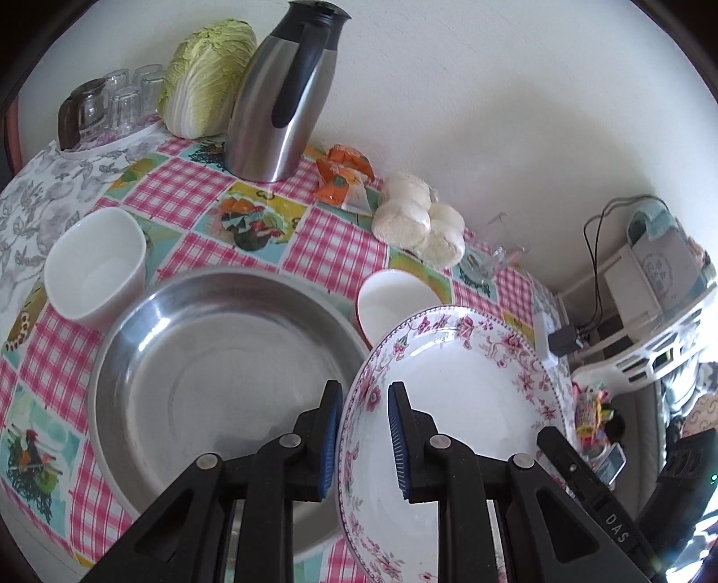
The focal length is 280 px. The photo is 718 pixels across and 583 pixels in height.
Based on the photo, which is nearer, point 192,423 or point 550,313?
point 192,423

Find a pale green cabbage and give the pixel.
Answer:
(207, 76)

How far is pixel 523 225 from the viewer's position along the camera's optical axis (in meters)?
0.55

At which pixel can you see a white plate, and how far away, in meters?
(458,395), 0.162 meters

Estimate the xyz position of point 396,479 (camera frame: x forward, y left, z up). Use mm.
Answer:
(124, -17, -85)

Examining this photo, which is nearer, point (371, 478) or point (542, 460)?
point (371, 478)

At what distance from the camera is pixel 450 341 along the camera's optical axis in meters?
0.17

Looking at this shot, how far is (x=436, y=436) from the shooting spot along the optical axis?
8.2cm

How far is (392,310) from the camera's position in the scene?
325mm

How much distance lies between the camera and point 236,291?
0.703 feet

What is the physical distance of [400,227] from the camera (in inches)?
14.31

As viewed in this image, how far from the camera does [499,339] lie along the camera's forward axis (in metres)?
0.17

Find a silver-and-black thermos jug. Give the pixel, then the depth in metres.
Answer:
[283,94], 0.206 metres

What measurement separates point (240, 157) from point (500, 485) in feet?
1.40

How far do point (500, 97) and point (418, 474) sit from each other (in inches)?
21.88

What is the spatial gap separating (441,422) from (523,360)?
81 millimetres

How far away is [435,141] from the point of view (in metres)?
0.44

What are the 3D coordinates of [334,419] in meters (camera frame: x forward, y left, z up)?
(0.098, 0.011, -0.039)

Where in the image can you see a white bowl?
(97, 269)

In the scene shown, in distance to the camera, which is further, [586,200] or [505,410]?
[586,200]

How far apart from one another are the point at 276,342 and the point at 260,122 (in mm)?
278
